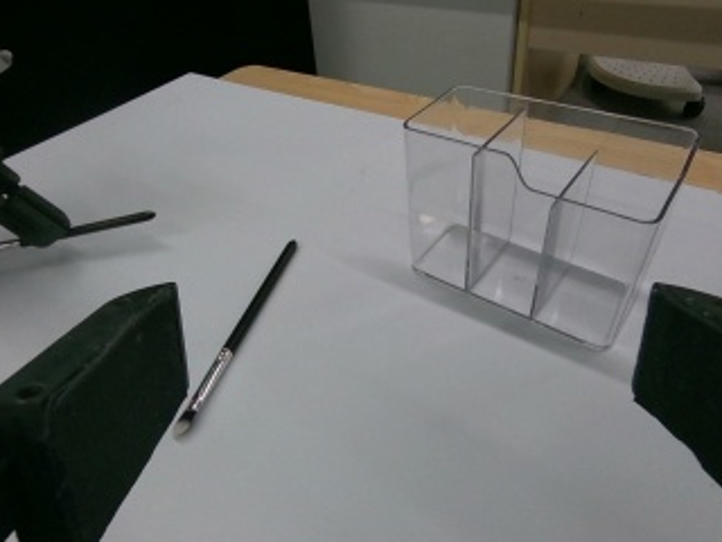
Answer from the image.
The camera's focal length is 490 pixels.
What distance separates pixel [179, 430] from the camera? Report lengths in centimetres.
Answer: 24.5 cm
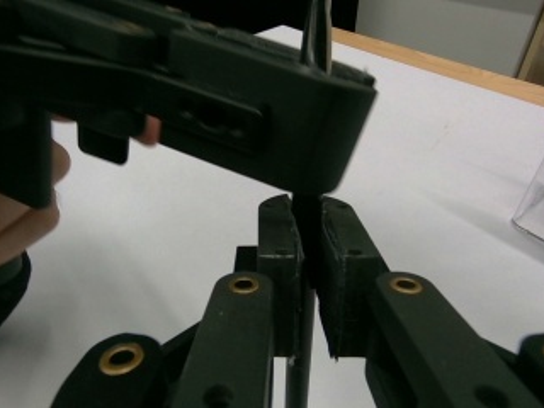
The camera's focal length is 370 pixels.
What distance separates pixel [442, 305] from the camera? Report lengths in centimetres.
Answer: 6.6 cm
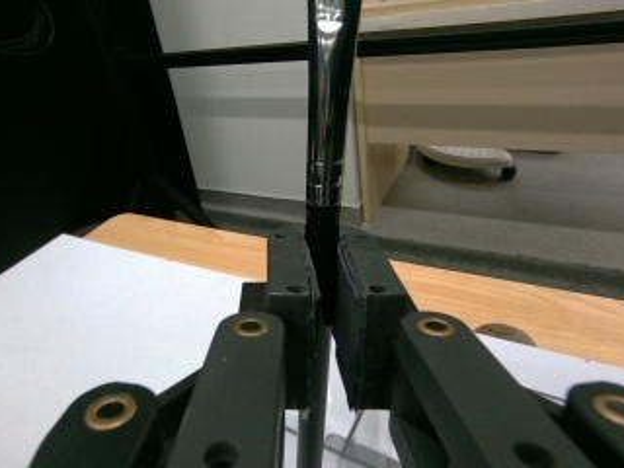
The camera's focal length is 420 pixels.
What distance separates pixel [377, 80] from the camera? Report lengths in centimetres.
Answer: 132.7 cm
